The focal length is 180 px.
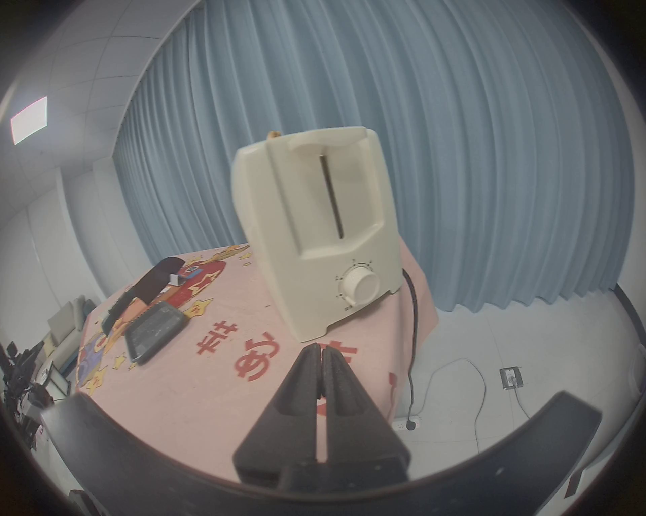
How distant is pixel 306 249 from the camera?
124mm

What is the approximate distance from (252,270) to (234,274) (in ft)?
0.145

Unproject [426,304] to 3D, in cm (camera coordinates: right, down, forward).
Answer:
(21.8, 9.9, 32.9)

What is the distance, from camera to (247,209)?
0.103m

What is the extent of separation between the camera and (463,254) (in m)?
0.768

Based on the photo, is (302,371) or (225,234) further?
(225,234)

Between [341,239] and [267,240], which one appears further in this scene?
[341,239]

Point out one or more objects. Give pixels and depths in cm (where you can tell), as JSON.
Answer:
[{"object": "dial", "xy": [358, 287], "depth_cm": 13.1}, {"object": "black cord", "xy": [415, 326]}]

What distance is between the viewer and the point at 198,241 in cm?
147.6

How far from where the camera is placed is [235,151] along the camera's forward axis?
0.895 metres

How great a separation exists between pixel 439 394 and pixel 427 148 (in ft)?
3.622

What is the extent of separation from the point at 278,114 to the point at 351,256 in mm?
919

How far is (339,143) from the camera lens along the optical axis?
87 mm

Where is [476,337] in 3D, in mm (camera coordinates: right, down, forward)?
(845, 443, 719)

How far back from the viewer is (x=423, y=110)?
54.6cm

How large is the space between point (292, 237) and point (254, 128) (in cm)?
101.3

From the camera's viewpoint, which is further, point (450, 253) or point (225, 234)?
point (225, 234)

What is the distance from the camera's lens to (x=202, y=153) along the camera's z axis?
3.117ft
